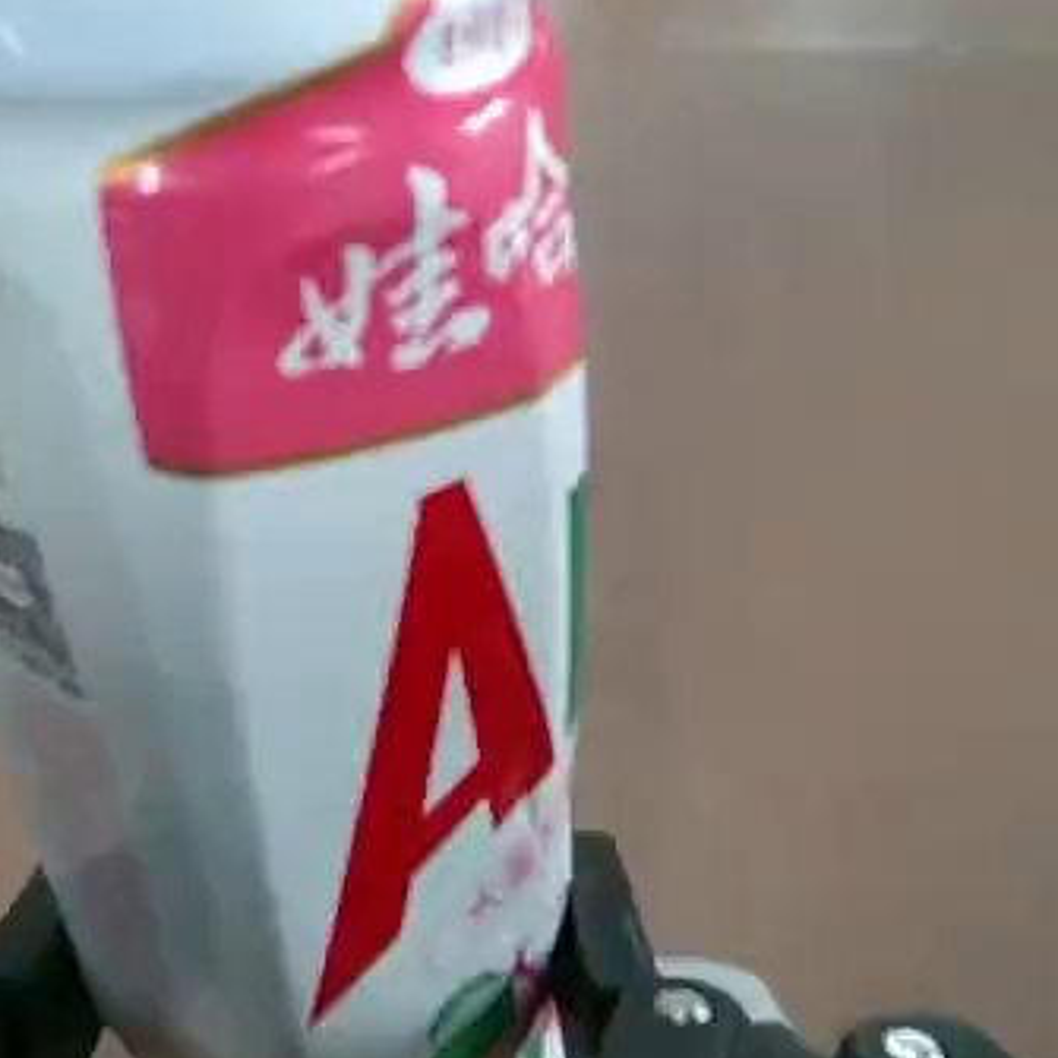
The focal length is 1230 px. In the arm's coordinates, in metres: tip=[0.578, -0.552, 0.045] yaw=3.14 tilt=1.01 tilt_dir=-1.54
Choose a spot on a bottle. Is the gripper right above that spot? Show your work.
Bottle: pixel (206, 235)
Going straight down, the gripper lands at: (371, 1054)
Gap right in the picture ≈ 0.005 m (measured parallel to the ground, though from here the point appears left of the landing spot)
Gap up in the picture ≈ -0.030 m (measured parallel to the ground, though from here the point appears above the landing spot)
Picture right, in the arm's axes = (cos(yaw), sin(yaw)) = (cos(3.14), sin(3.14)) = (-1.000, 0.002)
Picture up, in the arm's axes = (-sin(yaw), cos(yaw)) = (-0.002, -1.000)
Move = gap right × picture right + gap up × picture up = 0.005 × (-1.000, 0.002) + (-0.030) × (-0.002, -1.000) = (-0.005, 0.030) m
Target = tip + move = (0.578, -0.552) + (-0.005, 0.030) = (0.573, -0.522) m
Length of the move = √((-0.005)² + 0.030²) = 0.030 m
Lined up (within 0.02 m)? 0.030 ≥ 0.02, so no
